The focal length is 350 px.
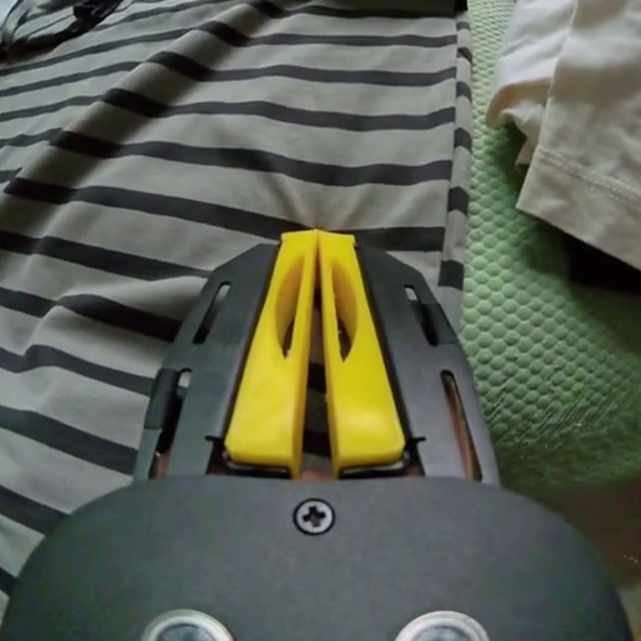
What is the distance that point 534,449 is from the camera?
6.61 inches

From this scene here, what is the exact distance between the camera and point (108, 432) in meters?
0.150

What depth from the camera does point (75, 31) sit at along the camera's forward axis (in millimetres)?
238

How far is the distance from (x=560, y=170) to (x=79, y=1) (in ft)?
1.772

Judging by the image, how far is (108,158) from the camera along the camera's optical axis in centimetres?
19.6

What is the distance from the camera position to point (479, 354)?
0.158 m

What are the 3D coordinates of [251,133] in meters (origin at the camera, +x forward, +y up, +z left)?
(0.189, 0.113, 0.043)

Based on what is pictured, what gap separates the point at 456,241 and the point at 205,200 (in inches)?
5.46

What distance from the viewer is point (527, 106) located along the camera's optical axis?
0.136 m

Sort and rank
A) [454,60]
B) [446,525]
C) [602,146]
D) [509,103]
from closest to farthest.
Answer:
[446,525]
[602,146]
[509,103]
[454,60]

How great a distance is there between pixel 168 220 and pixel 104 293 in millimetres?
55

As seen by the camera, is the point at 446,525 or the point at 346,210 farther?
the point at 346,210

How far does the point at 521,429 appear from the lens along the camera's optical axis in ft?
0.534

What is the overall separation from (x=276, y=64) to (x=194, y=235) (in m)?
0.141

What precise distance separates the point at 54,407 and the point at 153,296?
0.262 feet

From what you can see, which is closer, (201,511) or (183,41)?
(201,511)

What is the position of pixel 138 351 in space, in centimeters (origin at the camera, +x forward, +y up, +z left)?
(16.7, -1.9, 9.3)

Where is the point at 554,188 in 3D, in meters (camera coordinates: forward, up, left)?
(0.136, 0.059, -0.114)

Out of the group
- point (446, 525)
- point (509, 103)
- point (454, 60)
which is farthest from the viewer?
point (454, 60)

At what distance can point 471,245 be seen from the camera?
0.536 ft

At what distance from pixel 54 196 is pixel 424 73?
0.268m

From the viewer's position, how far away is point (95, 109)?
0.591 feet
